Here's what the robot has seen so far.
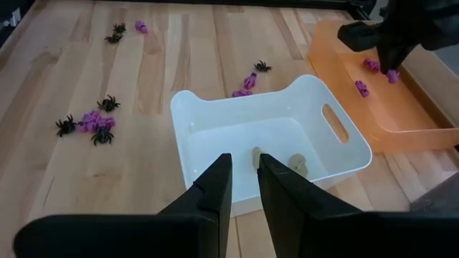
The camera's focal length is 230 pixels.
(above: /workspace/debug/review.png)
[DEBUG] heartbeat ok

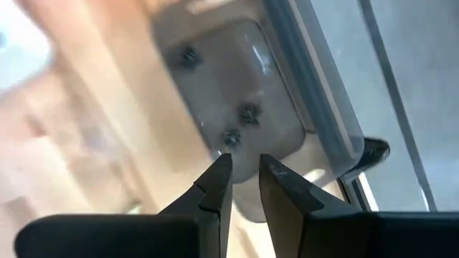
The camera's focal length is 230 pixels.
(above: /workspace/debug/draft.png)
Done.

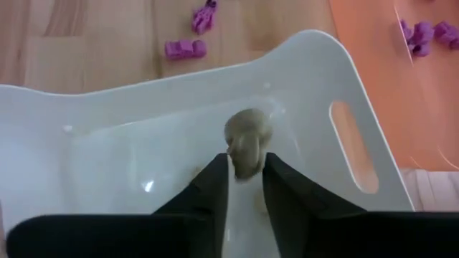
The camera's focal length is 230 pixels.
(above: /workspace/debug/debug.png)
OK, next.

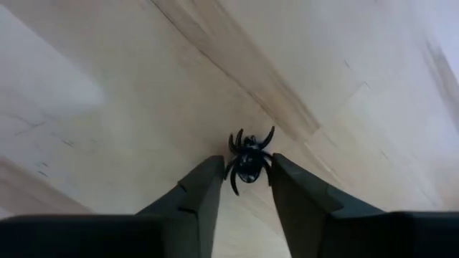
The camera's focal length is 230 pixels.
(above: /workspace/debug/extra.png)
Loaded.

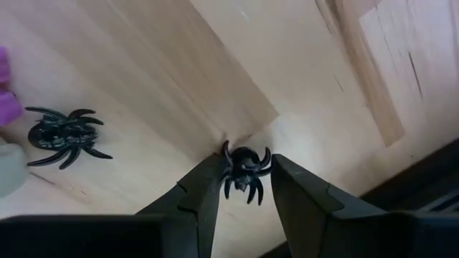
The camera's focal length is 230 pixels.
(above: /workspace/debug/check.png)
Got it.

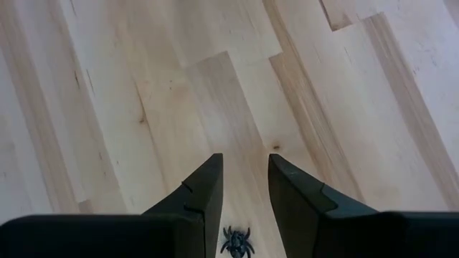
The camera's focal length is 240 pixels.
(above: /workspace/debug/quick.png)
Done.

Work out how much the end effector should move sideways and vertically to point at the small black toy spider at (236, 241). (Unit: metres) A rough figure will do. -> 0.00 left, then 0.10 down
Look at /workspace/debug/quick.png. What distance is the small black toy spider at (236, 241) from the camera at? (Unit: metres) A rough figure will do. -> 0.19
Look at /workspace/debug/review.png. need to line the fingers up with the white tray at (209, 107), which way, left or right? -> left
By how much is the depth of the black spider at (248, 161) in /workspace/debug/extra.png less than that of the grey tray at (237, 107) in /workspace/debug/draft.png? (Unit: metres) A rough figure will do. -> 0.17
